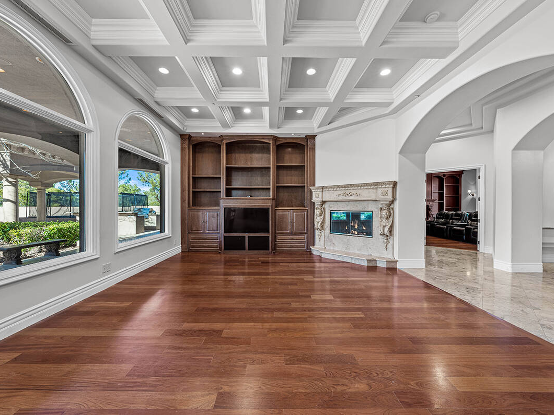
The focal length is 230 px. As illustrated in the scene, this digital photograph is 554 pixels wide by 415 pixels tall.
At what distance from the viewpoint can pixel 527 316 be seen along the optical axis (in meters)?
2.42

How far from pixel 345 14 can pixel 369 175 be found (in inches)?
117

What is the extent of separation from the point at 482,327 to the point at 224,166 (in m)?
5.16

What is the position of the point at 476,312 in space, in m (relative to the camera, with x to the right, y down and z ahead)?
(2.07, 1.09, 2.49)

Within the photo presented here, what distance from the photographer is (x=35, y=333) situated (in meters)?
1.97

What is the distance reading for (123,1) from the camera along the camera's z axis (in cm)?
222

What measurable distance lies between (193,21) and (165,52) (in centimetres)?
50

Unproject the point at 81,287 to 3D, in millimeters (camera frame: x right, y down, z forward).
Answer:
(-2274, 932, 2653)

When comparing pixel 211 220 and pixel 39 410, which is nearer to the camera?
pixel 39 410

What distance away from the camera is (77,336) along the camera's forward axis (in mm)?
1944

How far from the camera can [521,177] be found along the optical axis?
161 inches

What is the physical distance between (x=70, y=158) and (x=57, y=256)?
3.60 feet

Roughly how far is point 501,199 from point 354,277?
121 inches

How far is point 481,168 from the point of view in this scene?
6.13m

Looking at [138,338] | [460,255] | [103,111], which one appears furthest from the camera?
[460,255]

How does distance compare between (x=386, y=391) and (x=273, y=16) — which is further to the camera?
(x=273, y=16)

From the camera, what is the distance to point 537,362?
172 cm

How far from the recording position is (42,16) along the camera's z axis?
2058 mm

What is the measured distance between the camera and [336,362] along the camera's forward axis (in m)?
1.70

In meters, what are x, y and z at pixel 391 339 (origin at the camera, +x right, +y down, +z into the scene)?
(0.96, 1.11, 1.99)

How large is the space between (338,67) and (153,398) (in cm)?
396

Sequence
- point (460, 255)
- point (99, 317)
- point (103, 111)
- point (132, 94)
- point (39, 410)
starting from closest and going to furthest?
point (39, 410) < point (99, 317) < point (103, 111) < point (132, 94) < point (460, 255)

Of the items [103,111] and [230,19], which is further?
[103,111]
